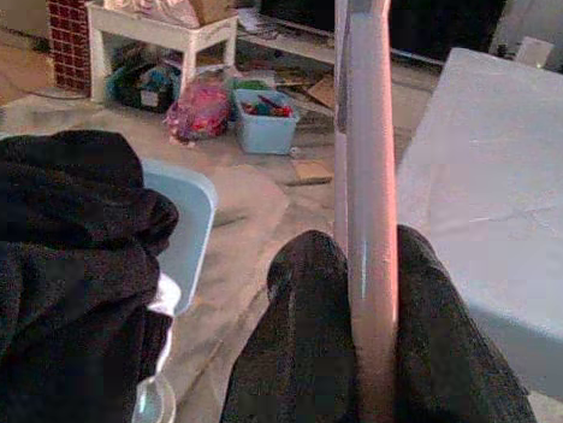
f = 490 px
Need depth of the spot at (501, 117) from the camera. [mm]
521

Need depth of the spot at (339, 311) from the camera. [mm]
68

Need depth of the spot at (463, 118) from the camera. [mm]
495

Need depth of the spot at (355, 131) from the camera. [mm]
78

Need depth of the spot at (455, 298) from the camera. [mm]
68

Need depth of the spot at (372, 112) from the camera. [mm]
79

